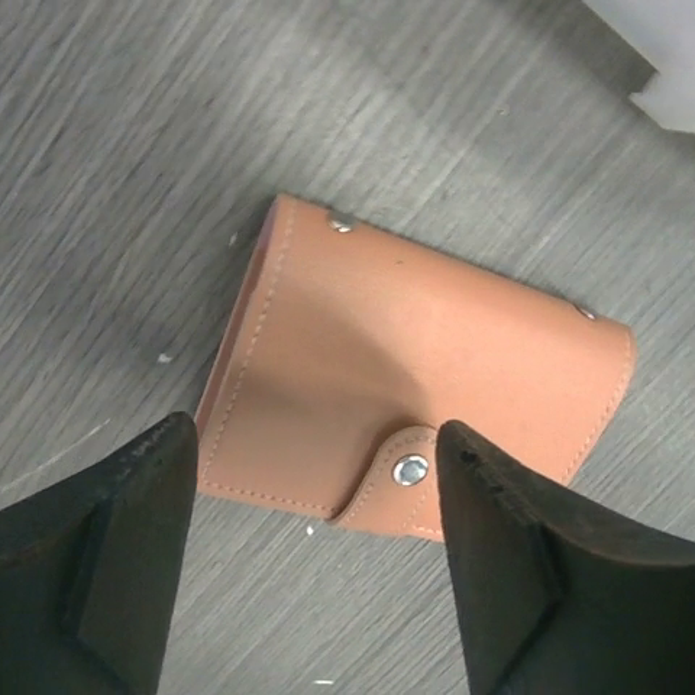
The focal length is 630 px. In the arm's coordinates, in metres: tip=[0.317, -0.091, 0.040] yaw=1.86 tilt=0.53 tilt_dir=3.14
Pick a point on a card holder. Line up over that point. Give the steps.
Card holder: pixel (406, 362)
Where the gripper would land: (309, 414)
Error right in the picture ≈ 0.024 m
Error up in the picture ≈ 0.012 m
Picture right, in the arm's axes = (cos(yaw), sin(yaw)) = (cos(1.86), sin(1.86)) = (-0.285, 0.958)
Picture up, in the arm's axes = (-sin(yaw), cos(yaw)) = (-0.958, -0.285)
Move = error right × picture right + error up × picture up = 0.024 × (-0.285, 0.958) + 0.012 × (-0.958, -0.285) = (-0.018, 0.020) m
Target = tip + move = (0.317, -0.091) + (-0.018, 0.020) = (0.299, -0.071) m
Length of the move = √((-0.018)² + 0.020²) = 0.027 m
Lined up to begin with (within 0.02 m)? 0.027 ≥ 0.02, so no
